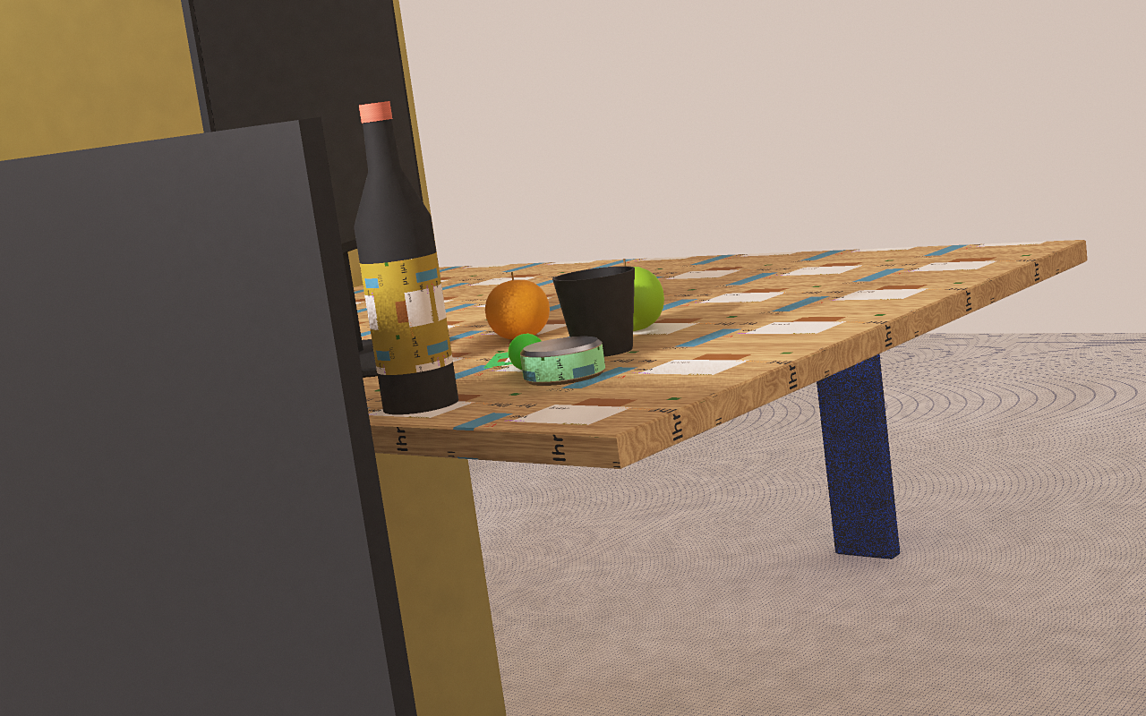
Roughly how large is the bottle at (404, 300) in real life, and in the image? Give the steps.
Actual span ≈ 30.1 cm
Endpoints: (374, 103), (421, 411)
Apparent span = √((421 − 374)² + (411 − 103)²) = 312 px
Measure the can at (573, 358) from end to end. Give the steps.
Actual span ≈ 8.2 cm
Endpoints: (522, 366), (603, 355)
Apparent span = √((603 − 522)² + (366 − 355)²) = 82 px
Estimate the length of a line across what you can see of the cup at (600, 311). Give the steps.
Actual span ≈ 7.7 cm
Endpoints: (563, 316), (633, 308)
Apparent span = √((633 − 563)² + (316 − 308)²) = 70 px
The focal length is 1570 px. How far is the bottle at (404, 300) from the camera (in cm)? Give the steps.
Distance = focal length × actual span / apparent span = 1570 × 30.1 / 312 = 151.5 cm
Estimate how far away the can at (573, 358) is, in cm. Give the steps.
Distance = focal length × actual span / apparent span = 1570 × 8.2 / 82 = 157.0 cm
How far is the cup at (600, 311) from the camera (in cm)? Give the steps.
Distance = focal length × actual span / apparent span = 1570 × 7.7 / 70 = 172.7 cm
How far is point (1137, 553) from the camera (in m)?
3.500
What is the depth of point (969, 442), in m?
4.635
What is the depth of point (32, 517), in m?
1.371
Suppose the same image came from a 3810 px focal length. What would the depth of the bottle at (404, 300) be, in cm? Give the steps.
Distance = focal length × actual span / apparent span = 3810 × 30.1 / 312 = 367.6 cm
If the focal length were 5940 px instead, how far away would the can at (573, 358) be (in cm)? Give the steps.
Distance = focal length × actual span / apparent span = 5940 × 8.2 / 82 = 594.0 cm
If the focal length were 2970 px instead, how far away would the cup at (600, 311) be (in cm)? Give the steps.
Distance = focal length × actual span / apparent span = 2970 × 7.7 / 70 = 326.7 cm
